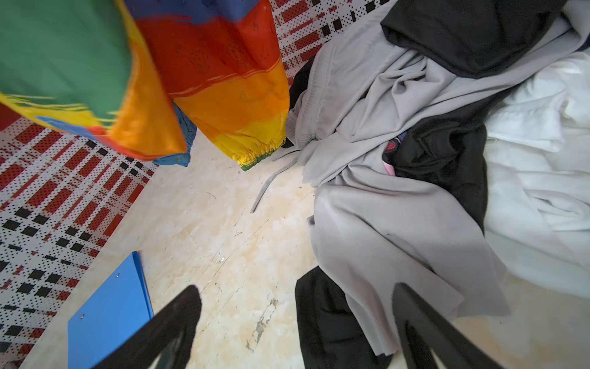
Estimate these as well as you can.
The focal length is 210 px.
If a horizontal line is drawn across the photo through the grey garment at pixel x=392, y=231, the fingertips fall below it.
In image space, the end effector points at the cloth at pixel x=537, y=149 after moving up.
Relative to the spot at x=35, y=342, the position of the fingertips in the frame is higher.
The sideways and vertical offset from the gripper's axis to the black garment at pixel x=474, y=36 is 15.6 cm right and 11.2 cm up.
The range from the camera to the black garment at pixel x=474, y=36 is 18.1 cm.
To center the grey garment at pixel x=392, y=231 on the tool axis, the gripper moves 8.4 cm right and 3.2 cm down.
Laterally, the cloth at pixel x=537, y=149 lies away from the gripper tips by 20.5 cm right.
